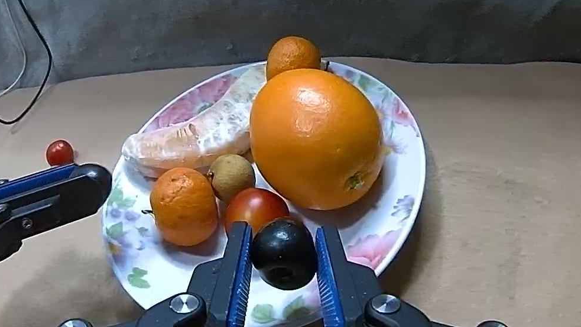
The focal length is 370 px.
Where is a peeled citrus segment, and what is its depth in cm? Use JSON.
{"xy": [193, 143], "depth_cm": 21.0}
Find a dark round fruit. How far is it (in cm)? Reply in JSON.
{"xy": [282, 248], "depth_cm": 10.7}
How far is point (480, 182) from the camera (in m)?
0.17
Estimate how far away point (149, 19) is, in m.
0.29
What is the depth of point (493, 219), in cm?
15.8
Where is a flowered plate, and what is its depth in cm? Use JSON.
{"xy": [151, 269], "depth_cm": 16.6}
